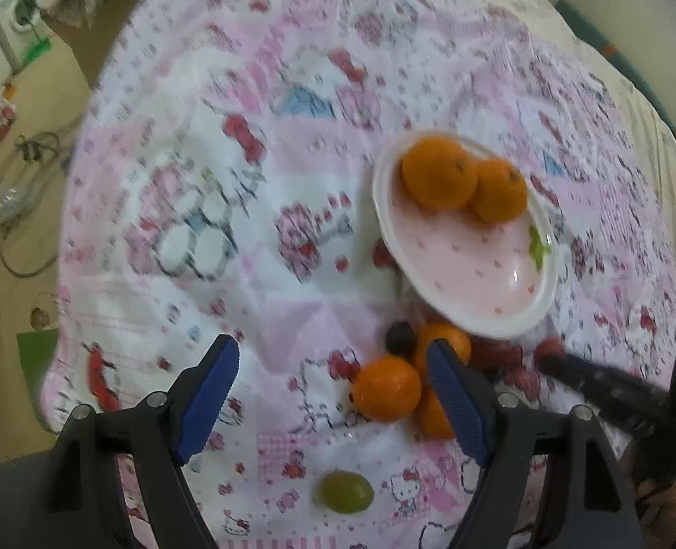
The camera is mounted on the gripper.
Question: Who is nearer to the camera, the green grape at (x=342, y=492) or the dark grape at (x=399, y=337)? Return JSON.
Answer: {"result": "green grape"}

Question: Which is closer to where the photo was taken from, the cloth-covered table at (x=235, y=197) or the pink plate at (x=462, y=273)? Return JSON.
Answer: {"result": "cloth-covered table"}

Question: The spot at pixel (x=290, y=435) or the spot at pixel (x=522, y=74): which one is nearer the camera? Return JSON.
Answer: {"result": "spot at pixel (x=290, y=435)"}

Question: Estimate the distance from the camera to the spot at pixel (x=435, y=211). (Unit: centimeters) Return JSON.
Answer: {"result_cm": 23.7}

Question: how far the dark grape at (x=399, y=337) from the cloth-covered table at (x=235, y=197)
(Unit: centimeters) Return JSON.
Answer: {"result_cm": 14.1}

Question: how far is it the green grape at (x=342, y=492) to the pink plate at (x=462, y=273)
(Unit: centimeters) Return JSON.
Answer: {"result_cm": 18.5}

